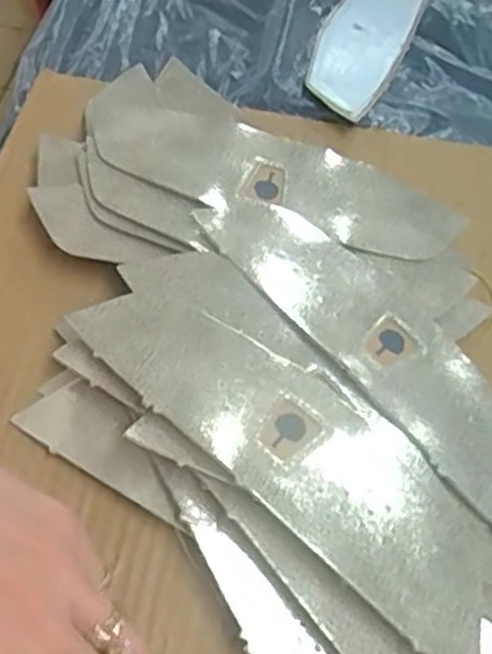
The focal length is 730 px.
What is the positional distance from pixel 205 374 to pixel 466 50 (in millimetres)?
282

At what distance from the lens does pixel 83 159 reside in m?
0.350

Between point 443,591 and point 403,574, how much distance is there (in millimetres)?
14

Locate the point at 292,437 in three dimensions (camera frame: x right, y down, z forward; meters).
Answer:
(0.017, 0.041, 0.282)

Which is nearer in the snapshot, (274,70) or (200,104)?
(200,104)

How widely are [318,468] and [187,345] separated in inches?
2.70

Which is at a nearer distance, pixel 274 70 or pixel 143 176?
pixel 143 176

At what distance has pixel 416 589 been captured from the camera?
0.263m

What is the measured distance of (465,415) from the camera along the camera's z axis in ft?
1.013

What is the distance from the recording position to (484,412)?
12.28 inches

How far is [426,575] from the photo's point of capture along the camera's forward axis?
10.50 inches

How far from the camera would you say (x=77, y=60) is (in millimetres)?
414

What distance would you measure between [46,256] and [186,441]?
12.8 centimetres

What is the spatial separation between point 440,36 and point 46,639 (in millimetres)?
395

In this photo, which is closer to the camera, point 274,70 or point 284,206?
point 284,206

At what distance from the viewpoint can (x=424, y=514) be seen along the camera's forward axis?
277mm

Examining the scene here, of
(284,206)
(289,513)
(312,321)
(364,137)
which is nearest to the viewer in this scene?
(289,513)

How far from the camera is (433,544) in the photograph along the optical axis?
27.3 cm

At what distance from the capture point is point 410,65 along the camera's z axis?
1.419 feet

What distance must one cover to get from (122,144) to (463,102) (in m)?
0.201

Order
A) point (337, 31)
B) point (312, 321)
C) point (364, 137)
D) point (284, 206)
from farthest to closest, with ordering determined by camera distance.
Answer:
point (337, 31)
point (364, 137)
point (284, 206)
point (312, 321)

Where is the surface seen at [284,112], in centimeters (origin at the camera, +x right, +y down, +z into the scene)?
(2.1, -12.1, 40.7)

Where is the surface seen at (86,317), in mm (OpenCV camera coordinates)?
(-66, -4, 298)
